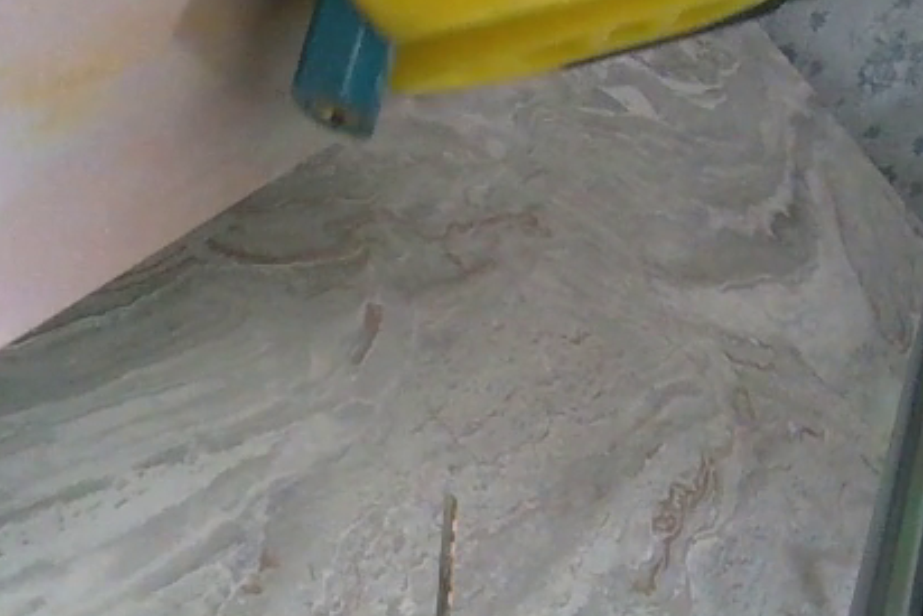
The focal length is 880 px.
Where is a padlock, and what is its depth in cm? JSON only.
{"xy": [341, 68], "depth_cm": 10.8}
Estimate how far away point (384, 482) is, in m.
0.232
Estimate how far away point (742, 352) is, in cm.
37.5
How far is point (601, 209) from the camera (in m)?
0.361
